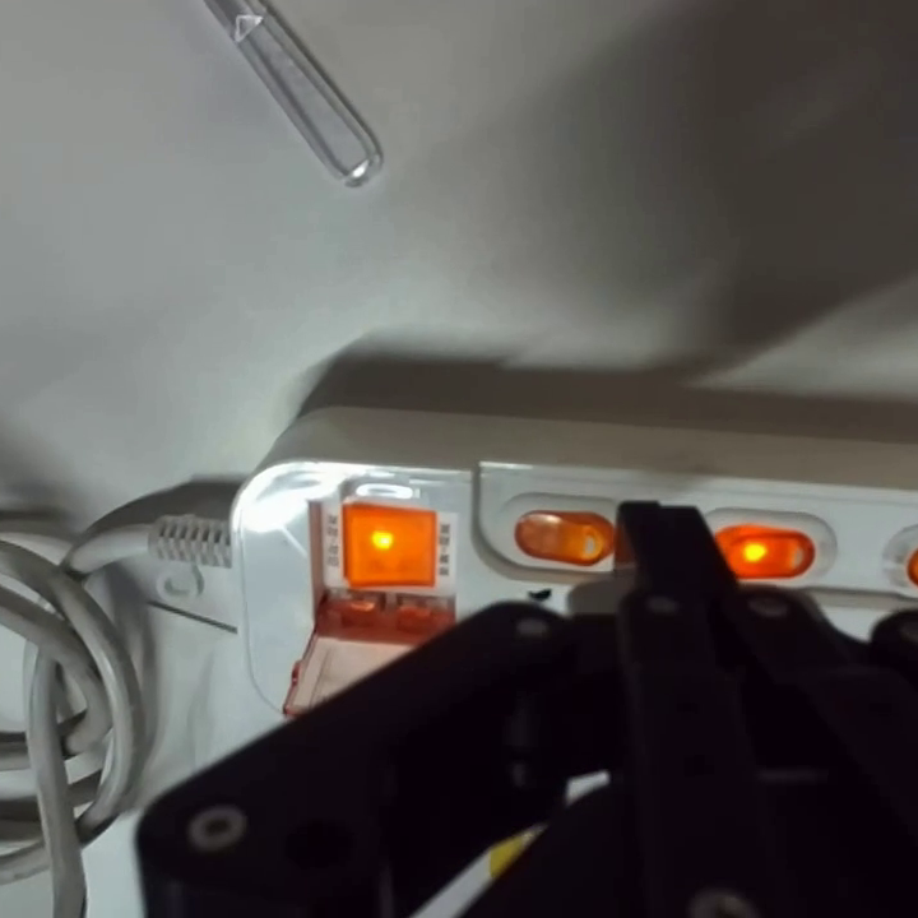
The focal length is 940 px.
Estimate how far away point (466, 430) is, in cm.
22.0
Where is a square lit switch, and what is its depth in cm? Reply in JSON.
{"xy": [390, 547], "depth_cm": 21.1}
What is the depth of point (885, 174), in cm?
20.5
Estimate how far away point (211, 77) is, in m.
0.21
